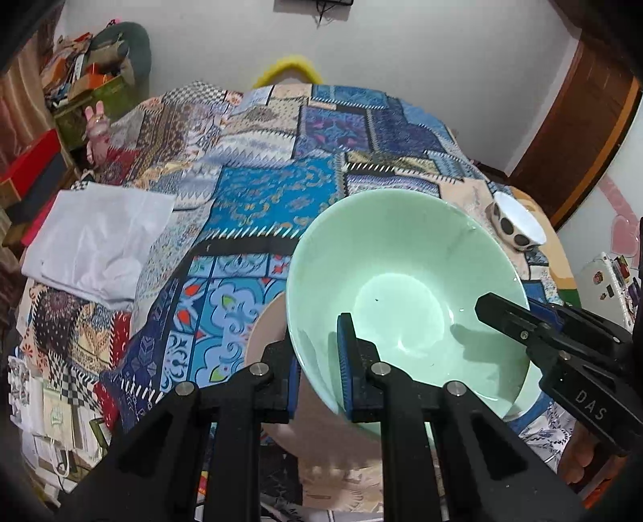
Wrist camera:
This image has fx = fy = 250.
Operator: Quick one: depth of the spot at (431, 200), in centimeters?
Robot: It's 14 cm away.
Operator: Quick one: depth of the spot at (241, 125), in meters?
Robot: Roughly 0.53 m from the viewpoint.
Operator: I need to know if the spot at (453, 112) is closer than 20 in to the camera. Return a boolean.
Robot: false
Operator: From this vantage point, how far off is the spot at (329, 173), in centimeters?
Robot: Roughly 37 cm.
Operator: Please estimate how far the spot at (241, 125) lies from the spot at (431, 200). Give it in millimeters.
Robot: 566 mm
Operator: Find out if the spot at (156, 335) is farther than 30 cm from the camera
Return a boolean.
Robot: false
